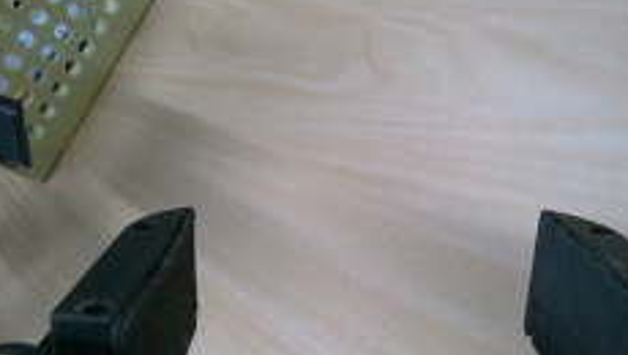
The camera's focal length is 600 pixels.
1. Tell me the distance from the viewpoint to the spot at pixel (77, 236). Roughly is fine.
32 cm.
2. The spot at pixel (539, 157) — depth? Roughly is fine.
17 cm.
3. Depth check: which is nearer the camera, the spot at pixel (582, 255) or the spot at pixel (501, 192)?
The spot at pixel (582, 255).
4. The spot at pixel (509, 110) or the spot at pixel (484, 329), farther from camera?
The spot at pixel (509, 110).
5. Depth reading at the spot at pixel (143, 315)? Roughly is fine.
7 cm.
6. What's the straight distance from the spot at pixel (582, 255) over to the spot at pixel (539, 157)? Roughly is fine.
9 cm.
